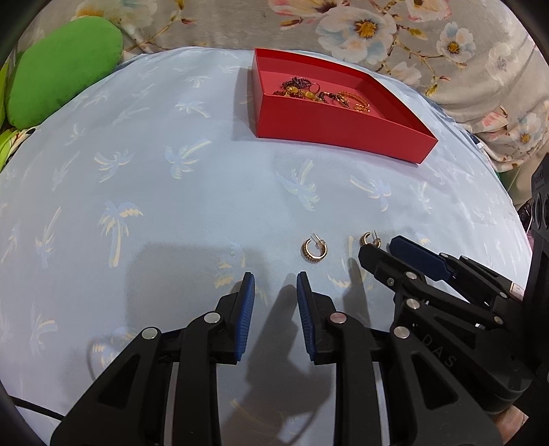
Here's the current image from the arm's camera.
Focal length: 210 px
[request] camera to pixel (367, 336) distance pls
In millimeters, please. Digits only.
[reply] 66
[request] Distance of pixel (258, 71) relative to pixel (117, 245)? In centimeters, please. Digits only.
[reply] 22.1
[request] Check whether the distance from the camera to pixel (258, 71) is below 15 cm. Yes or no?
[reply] no
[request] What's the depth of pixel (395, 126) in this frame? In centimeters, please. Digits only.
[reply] 18.9
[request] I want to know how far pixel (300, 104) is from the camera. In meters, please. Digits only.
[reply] 0.167
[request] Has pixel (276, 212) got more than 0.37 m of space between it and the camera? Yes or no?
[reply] no
